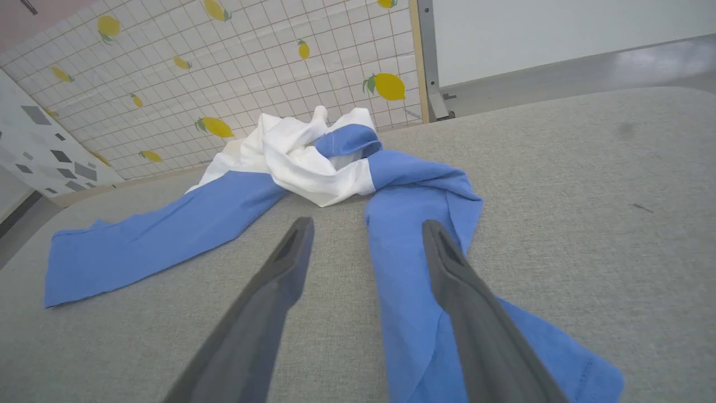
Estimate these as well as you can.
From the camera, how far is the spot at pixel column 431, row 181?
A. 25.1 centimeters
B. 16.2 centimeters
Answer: A. 25.1 centimeters
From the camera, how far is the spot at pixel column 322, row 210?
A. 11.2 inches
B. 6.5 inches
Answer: A. 11.2 inches
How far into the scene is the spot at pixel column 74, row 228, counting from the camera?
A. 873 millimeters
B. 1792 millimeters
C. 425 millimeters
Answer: C. 425 millimeters
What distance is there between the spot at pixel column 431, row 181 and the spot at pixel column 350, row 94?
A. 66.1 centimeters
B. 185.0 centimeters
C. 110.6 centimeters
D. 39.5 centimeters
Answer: A. 66.1 centimeters
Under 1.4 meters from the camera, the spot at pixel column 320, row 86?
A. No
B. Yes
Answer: B. Yes
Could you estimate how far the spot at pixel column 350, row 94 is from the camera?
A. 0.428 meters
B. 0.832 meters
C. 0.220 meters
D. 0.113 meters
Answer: B. 0.832 meters
